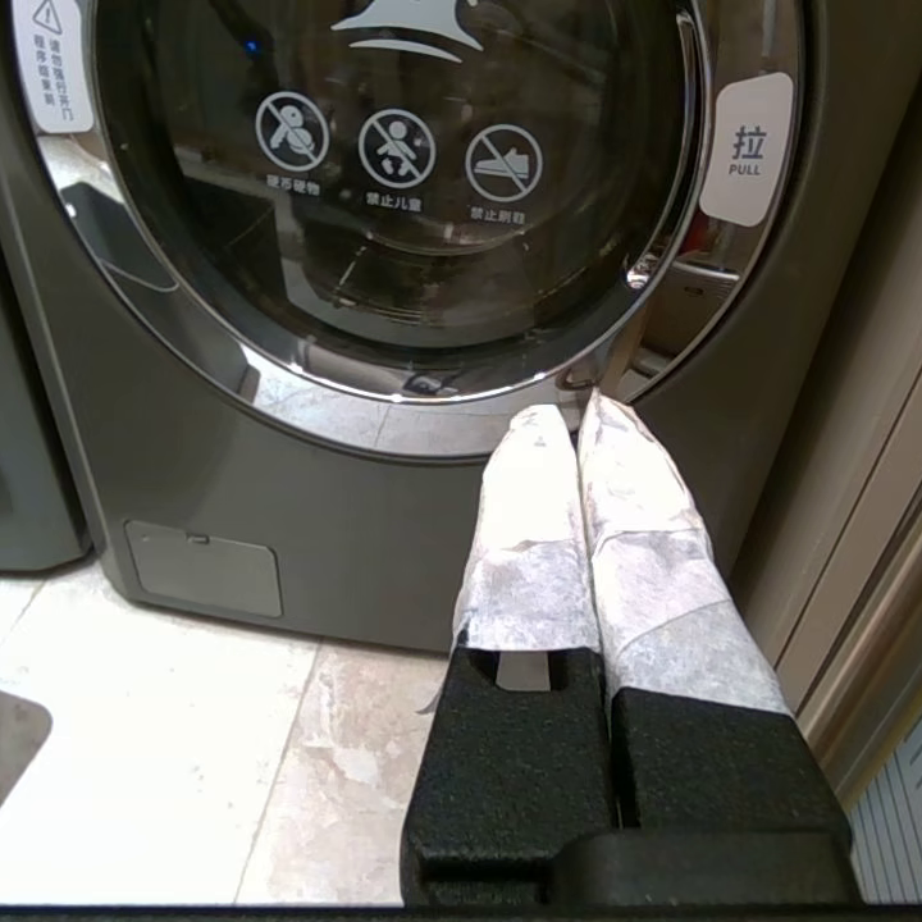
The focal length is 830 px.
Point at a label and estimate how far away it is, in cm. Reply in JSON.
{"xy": [754, 100], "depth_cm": 54.6}
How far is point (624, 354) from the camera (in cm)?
66.0
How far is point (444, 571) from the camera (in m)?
0.825
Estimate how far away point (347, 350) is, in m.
0.684
